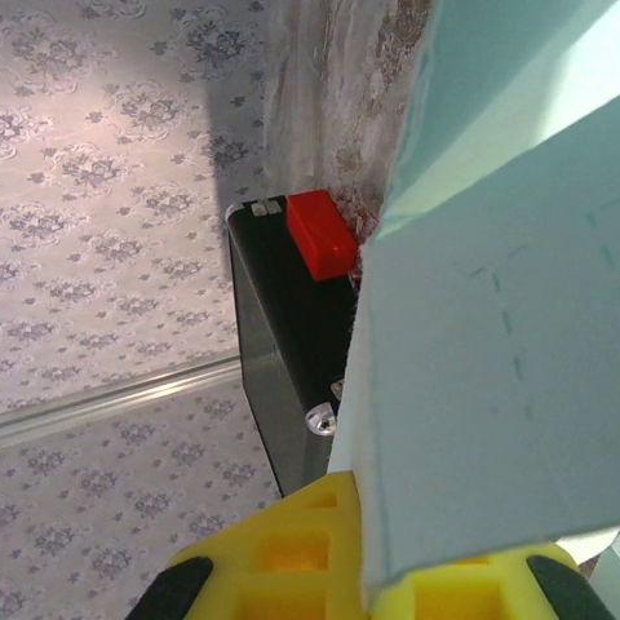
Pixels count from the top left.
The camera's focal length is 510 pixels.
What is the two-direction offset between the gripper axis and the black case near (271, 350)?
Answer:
It's 6.6 cm left and 10.6 cm down in the gripper's frame.
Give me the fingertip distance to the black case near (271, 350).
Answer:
27.3 cm away.
